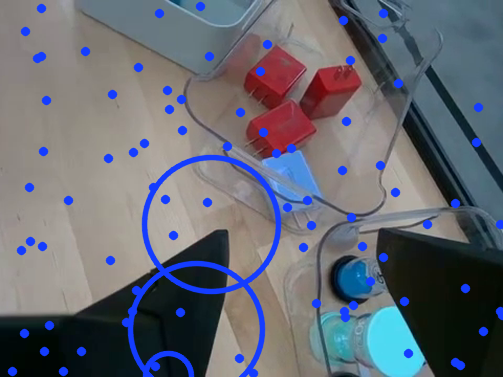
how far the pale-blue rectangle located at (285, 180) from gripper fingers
5.4 inches

